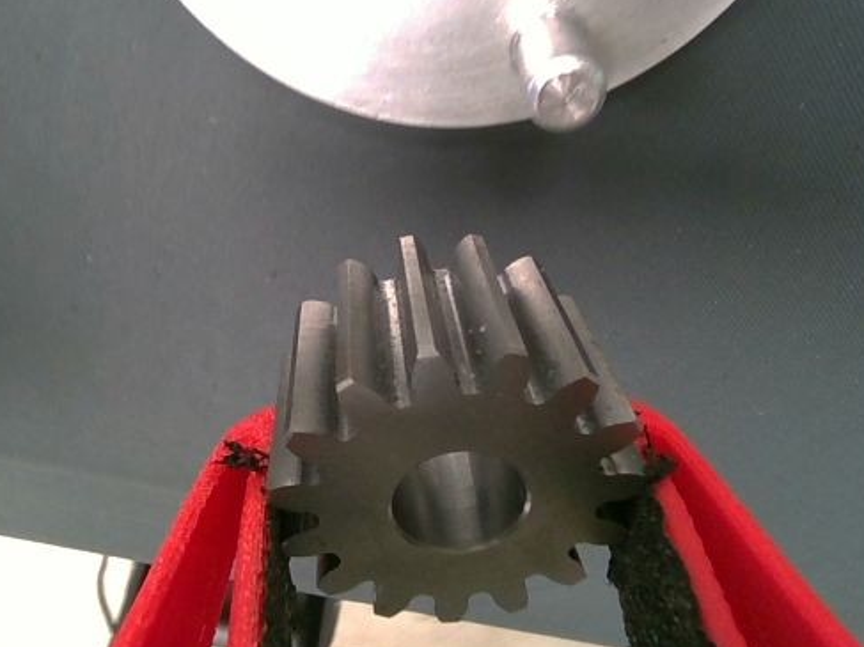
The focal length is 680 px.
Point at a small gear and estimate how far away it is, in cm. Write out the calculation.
Position in the image: (456, 422)
Edges: (278, 433), (636, 423)
Size in the image = √((636 - 278)² + (433 - 423)²) = 358 px
True size ≈ 3.8 cm
Distance = focal length × true size / size in the image = 680 × 3.8 / 358 = 7.2 cm
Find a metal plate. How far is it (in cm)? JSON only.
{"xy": [385, 9], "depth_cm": 13.7}
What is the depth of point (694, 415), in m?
0.212
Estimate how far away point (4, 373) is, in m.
0.221
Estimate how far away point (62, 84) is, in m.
0.160
